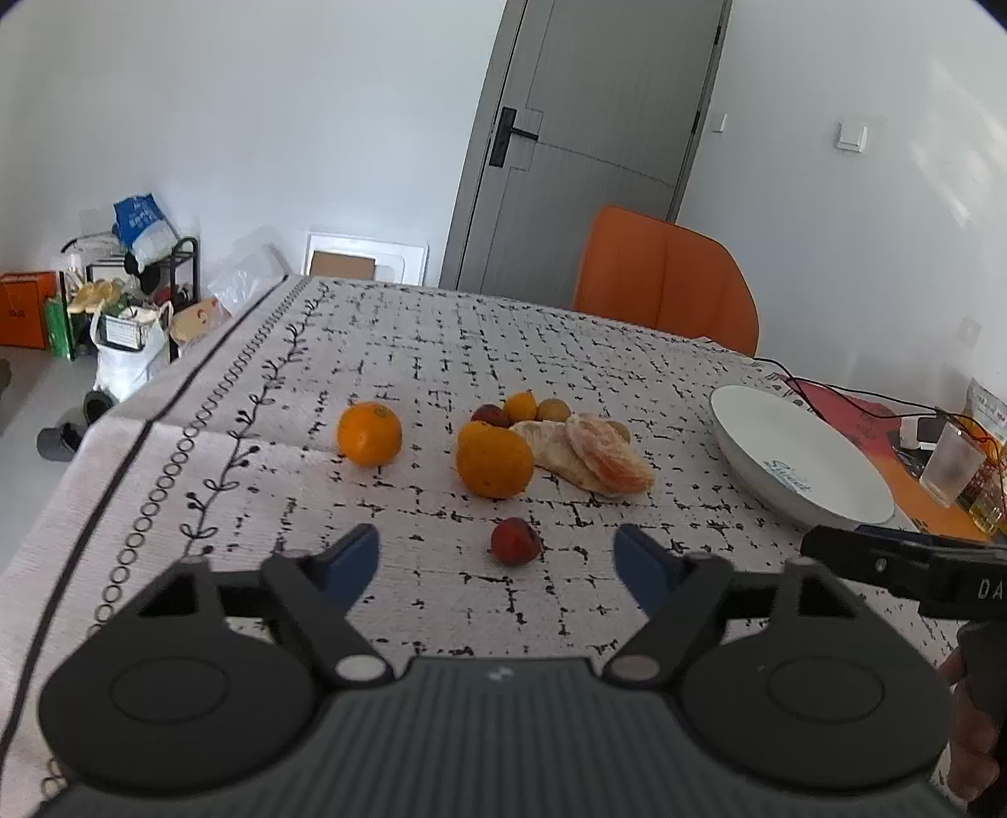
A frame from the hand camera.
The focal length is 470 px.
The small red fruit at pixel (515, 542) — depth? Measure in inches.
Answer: 9 inches
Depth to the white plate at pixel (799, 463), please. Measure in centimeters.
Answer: 39 centimeters
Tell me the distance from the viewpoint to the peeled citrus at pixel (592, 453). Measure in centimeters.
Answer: 28 centimeters
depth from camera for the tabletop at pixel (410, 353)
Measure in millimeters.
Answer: 398 millimeters
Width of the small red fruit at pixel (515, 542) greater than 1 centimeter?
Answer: yep
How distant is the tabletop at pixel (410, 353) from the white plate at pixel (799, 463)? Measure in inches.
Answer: 15 inches
